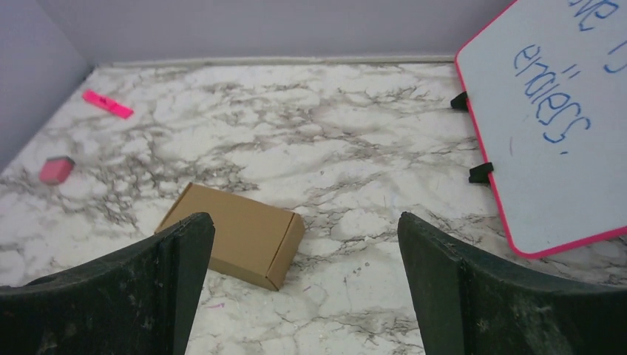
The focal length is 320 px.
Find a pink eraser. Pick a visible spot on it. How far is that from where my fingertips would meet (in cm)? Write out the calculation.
Where the fingertips would meet: at (304, 220), depth ≈ 14.9 cm
Pink eraser: at (58, 168), depth ≈ 58.5 cm
Ahead = object depth - fingertip depth = 58.5 - 14.9 = 43.6 cm
Right of the fingertips ≈ -47.0 cm
Down from the fingertips ≈ -3.9 cm
Total distance = √(ahead² + right² + down²) = √(43.6² + (-47.0)² + (-3.9)²) = 64.2 cm
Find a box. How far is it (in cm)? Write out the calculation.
Pixel: (259, 229)
Opposite edges: (216, 271), (242, 197)
Apparent size = √((242 - 216)² + (271 - 197)²) = 78 px
Actual size ≈ 10.4 cm
Depth = focal length · actual size / apparent size = 320 · 10.4 / 78 = 42.7 cm
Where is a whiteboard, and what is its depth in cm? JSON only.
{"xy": [543, 62], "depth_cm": 43.3}
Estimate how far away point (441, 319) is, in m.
0.099
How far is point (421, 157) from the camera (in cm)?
50.6
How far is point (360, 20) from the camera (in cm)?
63.0
